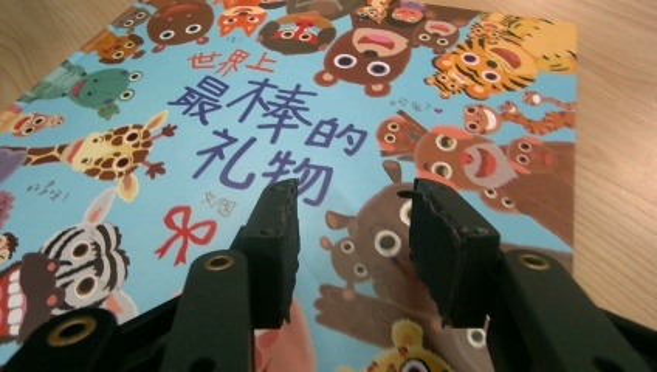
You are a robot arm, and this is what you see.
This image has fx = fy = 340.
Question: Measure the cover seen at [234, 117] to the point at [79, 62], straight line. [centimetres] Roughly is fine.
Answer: A string stretched from the cover seen at [234, 117] to the point at [79, 62] would measure 11 centimetres.

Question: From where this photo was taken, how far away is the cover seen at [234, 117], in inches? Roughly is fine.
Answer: The camera is separated from the cover seen at [234, 117] by 6 inches.

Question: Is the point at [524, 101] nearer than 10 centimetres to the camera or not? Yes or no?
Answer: no

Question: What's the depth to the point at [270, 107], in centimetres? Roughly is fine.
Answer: The point at [270, 107] appears at a camera distance of 16 centimetres.

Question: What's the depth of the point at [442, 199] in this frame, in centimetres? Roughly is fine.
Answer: The point at [442, 199] appears at a camera distance of 8 centimetres.

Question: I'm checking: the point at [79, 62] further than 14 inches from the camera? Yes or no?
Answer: no

